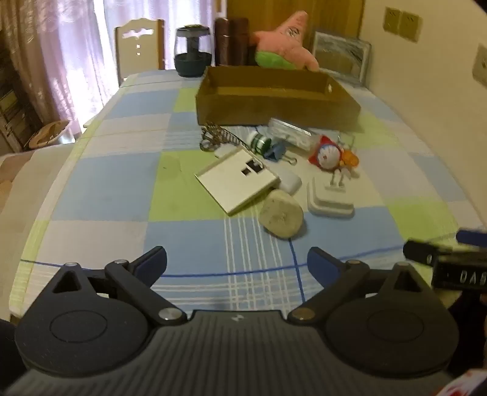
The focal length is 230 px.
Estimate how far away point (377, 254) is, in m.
0.247
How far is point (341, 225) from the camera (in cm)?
28.0
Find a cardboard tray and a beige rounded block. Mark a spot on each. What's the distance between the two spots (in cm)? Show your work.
Cardboard tray: pixel (234, 95), depth ~ 38.9 cm
Beige rounded block: pixel (281, 213), depth ~ 25.4 cm
Gap across the image ~ 20.9 cm
Depth gap = 38.9 - 25.4 = 13.5 cm
Distance = sqrt(gap across the image**2 + depth gap**2) = sqrt(20.9**2 + 13.5**2) = 24.9 cm
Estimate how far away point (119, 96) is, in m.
0.556
